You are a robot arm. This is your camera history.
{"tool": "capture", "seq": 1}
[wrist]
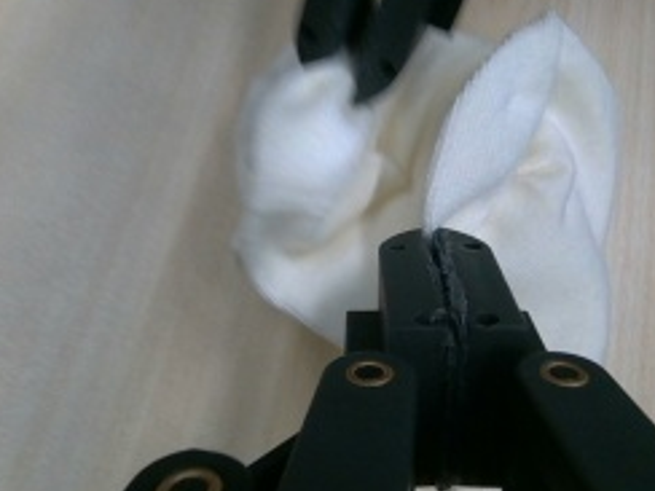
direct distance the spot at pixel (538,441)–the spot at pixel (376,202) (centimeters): 5.7
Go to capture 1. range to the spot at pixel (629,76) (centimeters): 16.4
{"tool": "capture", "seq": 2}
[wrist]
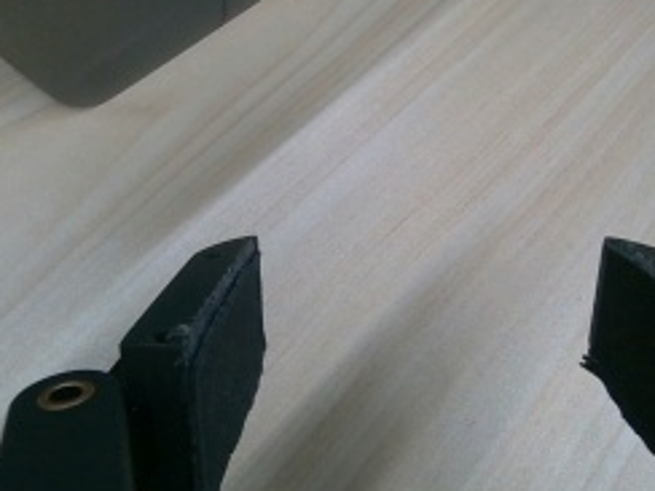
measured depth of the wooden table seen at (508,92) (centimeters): 19.1
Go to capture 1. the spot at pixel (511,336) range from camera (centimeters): 7.4
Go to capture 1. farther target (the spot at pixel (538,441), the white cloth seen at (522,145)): white cloth seen at (522,145)
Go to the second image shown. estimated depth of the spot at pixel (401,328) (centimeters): 15.5
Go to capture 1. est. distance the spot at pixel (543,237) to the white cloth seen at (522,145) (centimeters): 1.8
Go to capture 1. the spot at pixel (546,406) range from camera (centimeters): 6.1
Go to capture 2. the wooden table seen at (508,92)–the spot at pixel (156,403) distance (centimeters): 16.1
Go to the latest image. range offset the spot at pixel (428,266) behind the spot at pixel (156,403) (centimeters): 9.1
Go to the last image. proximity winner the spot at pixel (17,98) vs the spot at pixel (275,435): spot at pixel (275,435)
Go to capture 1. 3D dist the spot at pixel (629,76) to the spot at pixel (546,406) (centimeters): 14.0
